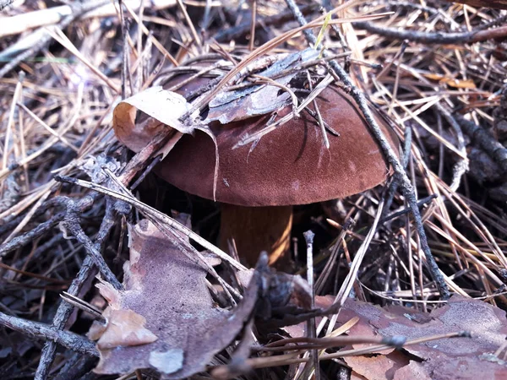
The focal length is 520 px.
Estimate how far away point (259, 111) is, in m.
0.158
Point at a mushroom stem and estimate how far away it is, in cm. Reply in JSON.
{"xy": [258, 232], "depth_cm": 19.7}
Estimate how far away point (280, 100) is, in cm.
16.2
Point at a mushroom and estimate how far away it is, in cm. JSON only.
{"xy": [278, 171], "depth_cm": 15.4}
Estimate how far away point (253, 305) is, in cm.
11.7
